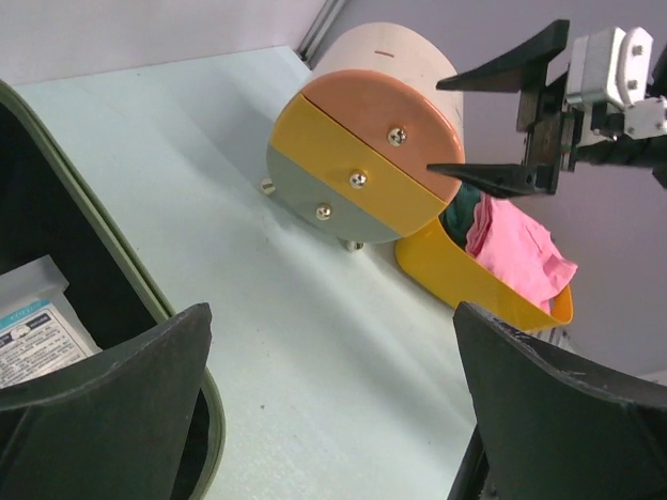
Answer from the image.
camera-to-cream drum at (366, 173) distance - 50.0 centimeters
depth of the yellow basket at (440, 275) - 64.0 centimeters
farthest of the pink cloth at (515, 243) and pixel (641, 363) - pixel (641, 363)
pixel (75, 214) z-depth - 34.3 centimeters
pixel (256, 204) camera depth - 57.7 centimeters
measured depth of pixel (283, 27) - 76.5 centimeters
